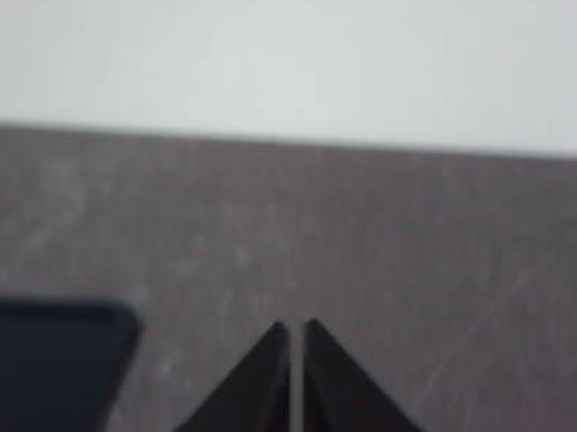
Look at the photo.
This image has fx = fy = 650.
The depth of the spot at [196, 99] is 28.3 inches.
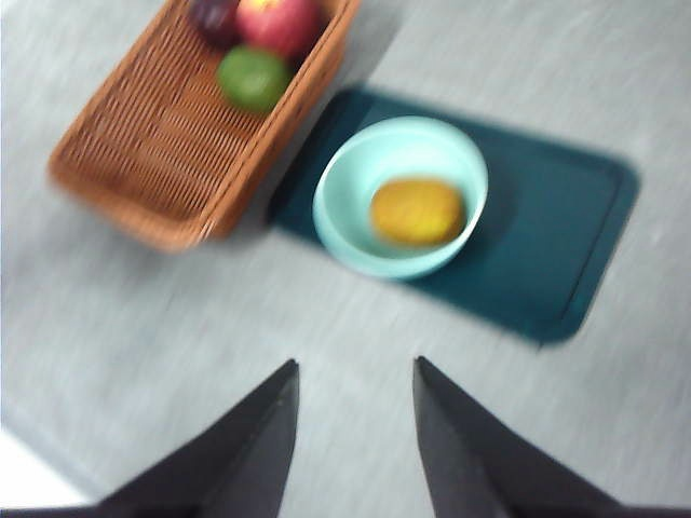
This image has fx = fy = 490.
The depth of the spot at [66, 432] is 15.7 inches.
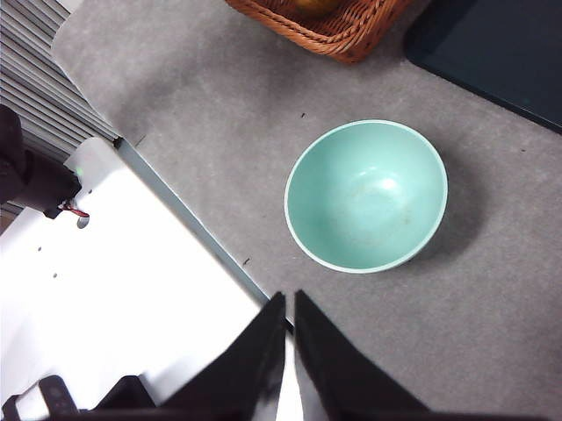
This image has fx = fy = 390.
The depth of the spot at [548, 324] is 10.4 inches.
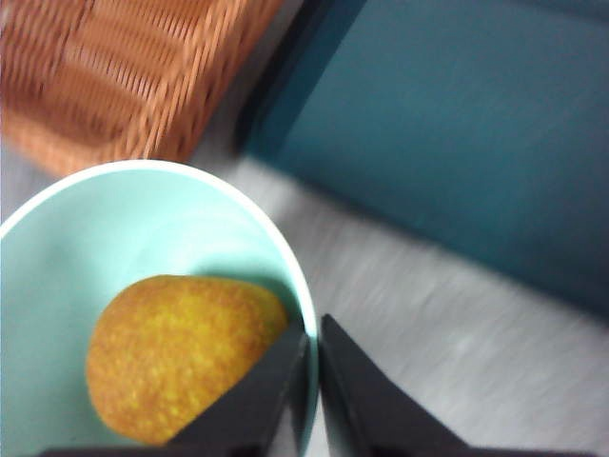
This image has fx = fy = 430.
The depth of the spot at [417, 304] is 8.4 inches.
